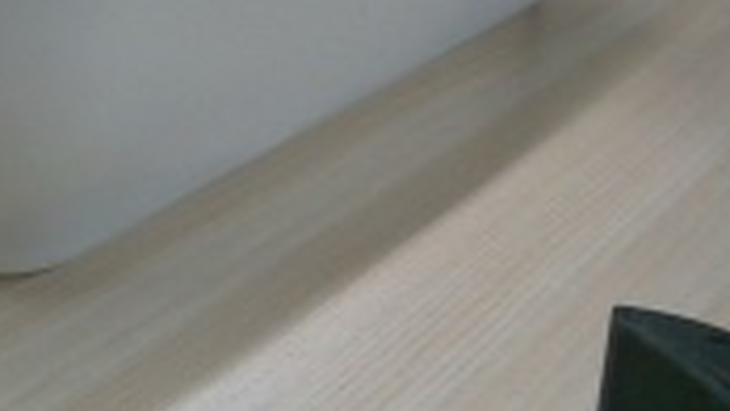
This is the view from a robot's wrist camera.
Range to the bin at [144, 60]?
6.3 in
What is the true 3D distance from the spot at [539, 299] to the bin at [144, 60]?
5.3 in
Tell me the distance from the viewpoint to the spot at [484, 392].
8.8 in
What's the distance from my viewpoint to the spot at [539, 299]?
9.9 in
I'd like the distance from the camera to the spot at [555, 320].
9.8 in
Tell me the distance from the viewpoint to the spot at [694, 77].
14.0 in
Does the spot at [337, 404] lie farther from the camera than the spot at [551, 56]? Answer yes or no.
no
How far apart are the spot at [484, 392] and the spot at [551, 56] in real space, point to point?
5.9 in
